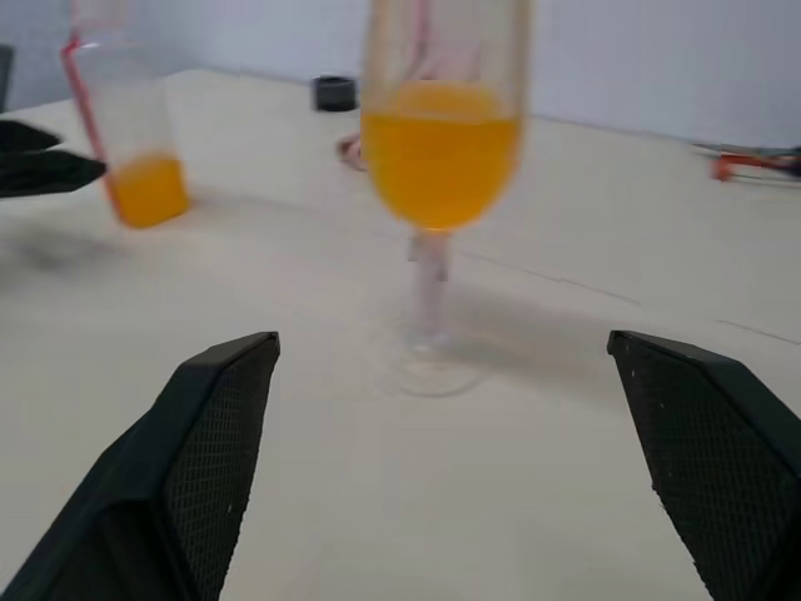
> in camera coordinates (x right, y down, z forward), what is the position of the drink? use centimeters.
-19.8, -8.7, 39.5
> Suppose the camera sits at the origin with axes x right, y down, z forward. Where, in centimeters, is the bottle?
-19.8, -15.1, 35.2
